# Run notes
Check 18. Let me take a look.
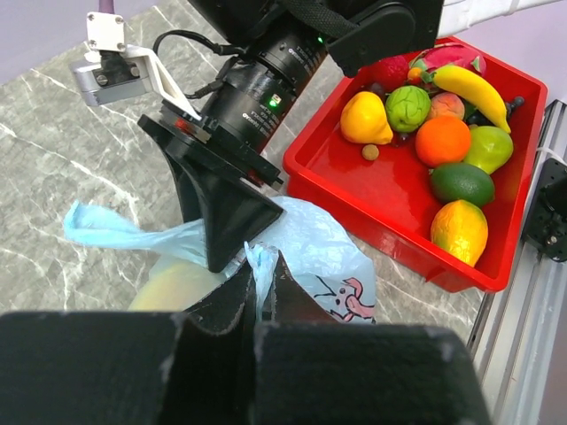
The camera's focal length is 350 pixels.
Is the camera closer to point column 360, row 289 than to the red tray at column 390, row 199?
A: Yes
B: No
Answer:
A: Yes
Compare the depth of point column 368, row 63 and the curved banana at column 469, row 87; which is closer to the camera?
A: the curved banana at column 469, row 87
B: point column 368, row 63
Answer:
B: point column 368, row 63
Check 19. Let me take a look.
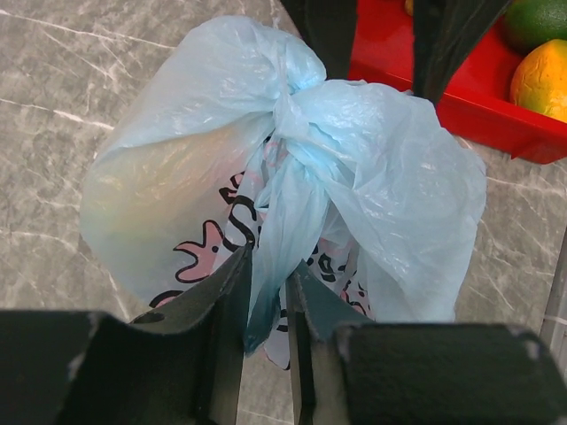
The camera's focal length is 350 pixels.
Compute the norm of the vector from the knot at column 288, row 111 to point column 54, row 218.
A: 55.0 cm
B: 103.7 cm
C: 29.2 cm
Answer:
C: 29.2 cm
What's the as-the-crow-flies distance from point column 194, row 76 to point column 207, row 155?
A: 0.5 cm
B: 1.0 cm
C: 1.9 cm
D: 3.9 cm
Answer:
D: 3.9 cm
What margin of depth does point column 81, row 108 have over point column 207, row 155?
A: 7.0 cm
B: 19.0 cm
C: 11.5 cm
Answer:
B: 19.0 cm
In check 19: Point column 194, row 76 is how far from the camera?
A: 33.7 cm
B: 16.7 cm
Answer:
B: 16.7 cm
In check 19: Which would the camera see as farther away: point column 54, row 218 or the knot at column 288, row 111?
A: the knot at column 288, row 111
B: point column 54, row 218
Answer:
B: point column 54, row 218
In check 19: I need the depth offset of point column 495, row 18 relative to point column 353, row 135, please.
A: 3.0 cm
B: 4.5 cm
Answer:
A: 3.0 cm
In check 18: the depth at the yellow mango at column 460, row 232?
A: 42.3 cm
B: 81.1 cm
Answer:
A: 42.3 cm
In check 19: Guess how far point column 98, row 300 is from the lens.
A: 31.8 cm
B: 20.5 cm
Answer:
A: 31.8 cm
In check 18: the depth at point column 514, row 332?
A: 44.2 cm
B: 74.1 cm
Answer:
A: 44.2 cm
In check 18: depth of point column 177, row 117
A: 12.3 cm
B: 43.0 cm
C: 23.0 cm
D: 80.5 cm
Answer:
C: 23.0 cm
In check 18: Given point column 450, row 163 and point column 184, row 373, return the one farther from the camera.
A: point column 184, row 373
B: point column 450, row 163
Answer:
B: point column 450, row 163
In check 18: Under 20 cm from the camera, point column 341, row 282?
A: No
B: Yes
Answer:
A: No
